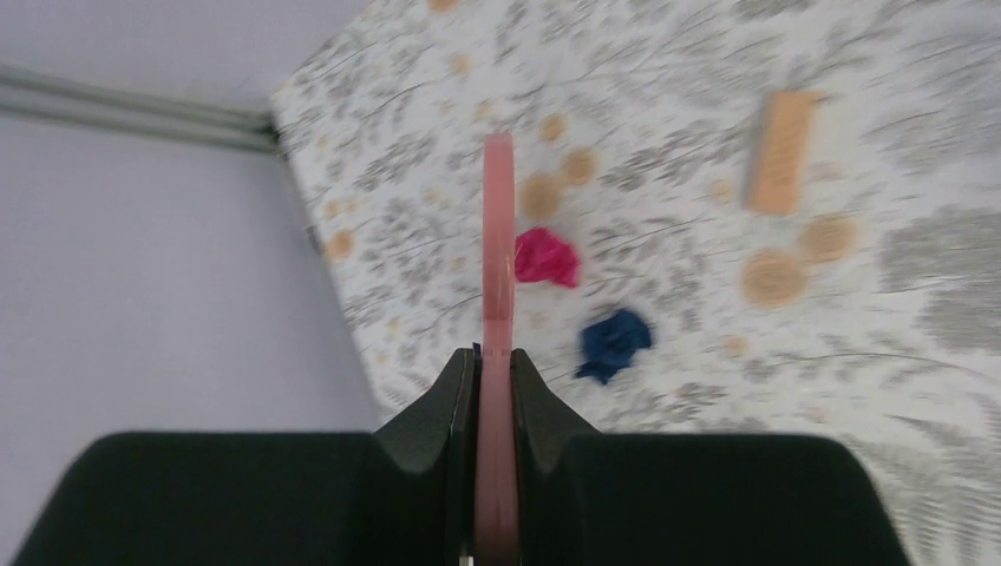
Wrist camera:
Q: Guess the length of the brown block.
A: ~3.0in
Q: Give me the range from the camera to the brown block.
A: ~12.7in
